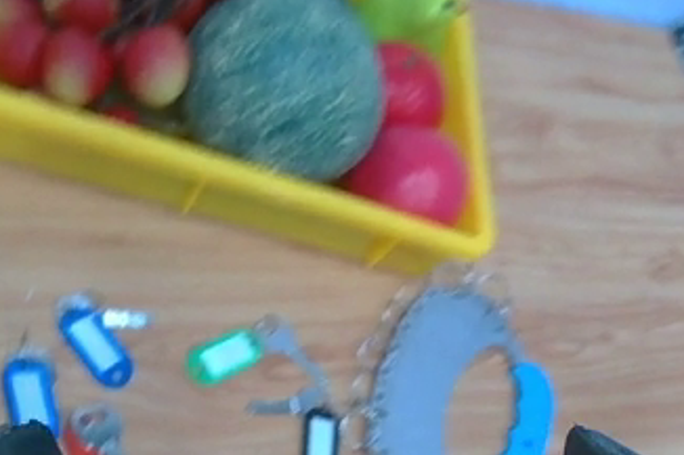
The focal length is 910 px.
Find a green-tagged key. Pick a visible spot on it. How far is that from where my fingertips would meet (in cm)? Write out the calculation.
Where the fingertips would meet: pixel (297, 444), depth ~ 14.9 cm
Green-tagged key: pixel (219, 359), depth ~ 50.5 cm
Forward = object depth - fingertip depth = 50.5 - 14.9 = 35.6 cm
Right of the fingertips ~ -4.7 cm
Down from the fingertips ~ -0.5 cm
Straight-line distance = sqrt(forward**2 + right**2 + down**2) = sqrt(35.6**2 + (-4.7)**2 + (-0.5)**2) = 35.9 cm
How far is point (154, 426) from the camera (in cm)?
47.3
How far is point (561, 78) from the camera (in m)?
0.796
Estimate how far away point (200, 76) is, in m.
0.490
